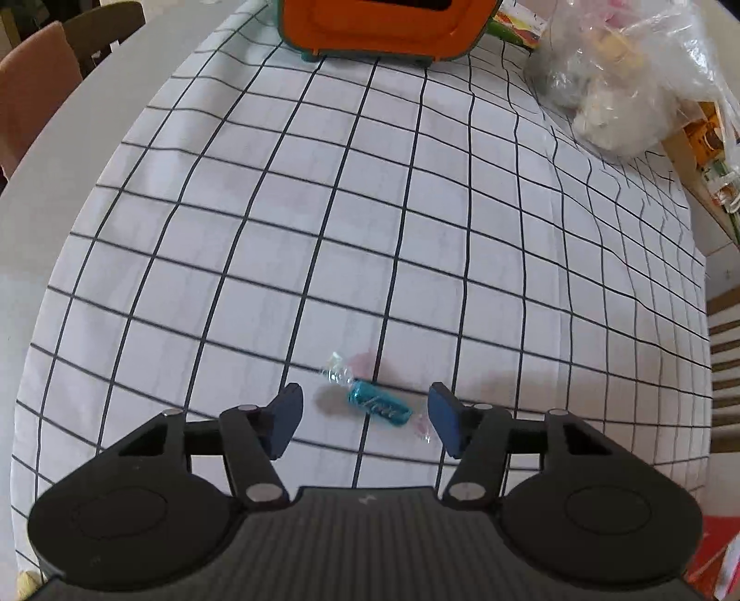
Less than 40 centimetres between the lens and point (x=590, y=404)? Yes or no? yes
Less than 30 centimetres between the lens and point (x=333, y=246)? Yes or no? yes
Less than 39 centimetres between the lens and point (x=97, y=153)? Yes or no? yes
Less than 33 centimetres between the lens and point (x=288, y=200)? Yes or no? yes
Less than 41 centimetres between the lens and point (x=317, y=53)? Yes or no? yes
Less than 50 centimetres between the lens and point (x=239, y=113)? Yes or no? yes
